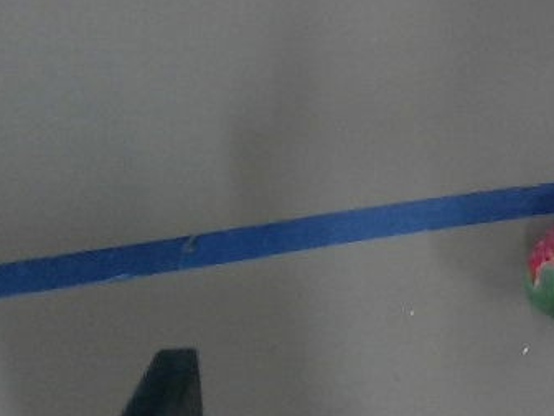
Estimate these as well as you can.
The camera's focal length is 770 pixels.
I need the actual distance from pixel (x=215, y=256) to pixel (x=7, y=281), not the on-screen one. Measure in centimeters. 5.8 centimeters
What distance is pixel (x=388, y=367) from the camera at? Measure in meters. 0.239 meters
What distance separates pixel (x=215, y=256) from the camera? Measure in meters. 0.227 meters
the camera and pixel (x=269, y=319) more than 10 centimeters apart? yes
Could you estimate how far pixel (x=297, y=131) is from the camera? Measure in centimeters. 21.8 centimeters
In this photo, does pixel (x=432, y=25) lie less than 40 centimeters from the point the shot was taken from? yes
